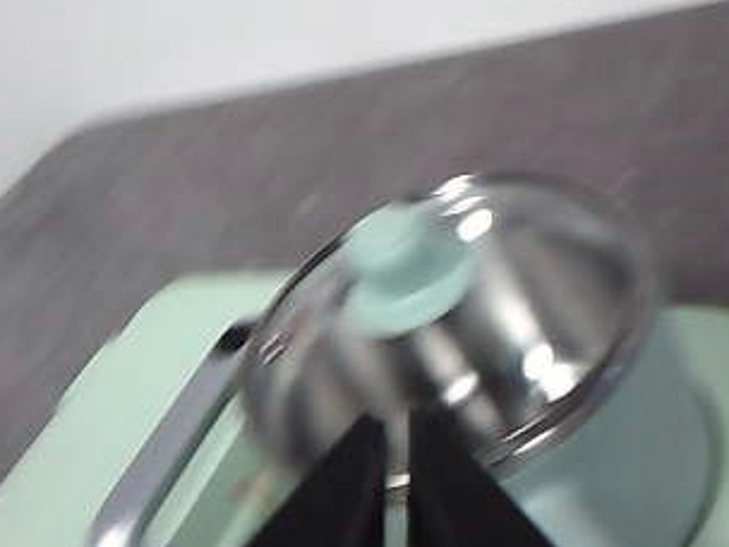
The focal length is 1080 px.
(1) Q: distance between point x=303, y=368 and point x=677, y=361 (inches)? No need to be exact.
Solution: Roughly 6 in in a straight line.
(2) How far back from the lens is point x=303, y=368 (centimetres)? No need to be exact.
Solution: 43 cm or so.
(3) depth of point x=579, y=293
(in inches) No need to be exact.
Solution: Estimated at 15 in.
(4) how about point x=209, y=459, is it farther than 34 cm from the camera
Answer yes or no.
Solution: Yes.
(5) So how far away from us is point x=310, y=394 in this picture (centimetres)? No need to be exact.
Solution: Approximately 43 cm.
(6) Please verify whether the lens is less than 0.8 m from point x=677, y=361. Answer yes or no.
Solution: Yes.
